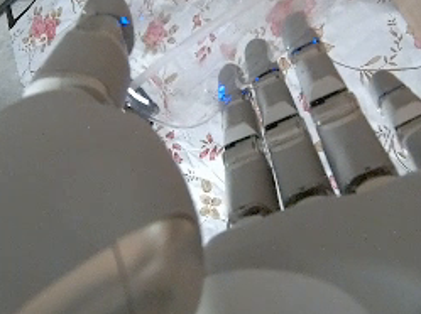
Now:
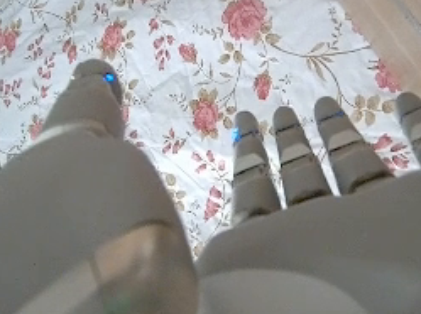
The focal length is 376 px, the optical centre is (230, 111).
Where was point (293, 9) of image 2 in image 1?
[348, 17]
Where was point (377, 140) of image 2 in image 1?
out of view
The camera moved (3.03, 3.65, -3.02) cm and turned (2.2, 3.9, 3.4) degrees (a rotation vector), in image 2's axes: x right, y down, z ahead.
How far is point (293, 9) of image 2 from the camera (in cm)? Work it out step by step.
In image 1: (348, 17)
Lens distortion: small, but non-square pixels can throw off triangulation
Depth ≈ 64.4 cm
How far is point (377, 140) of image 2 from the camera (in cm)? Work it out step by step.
In image 1: out of view, so can't triangulate
Depth ≈ 56.2 cm
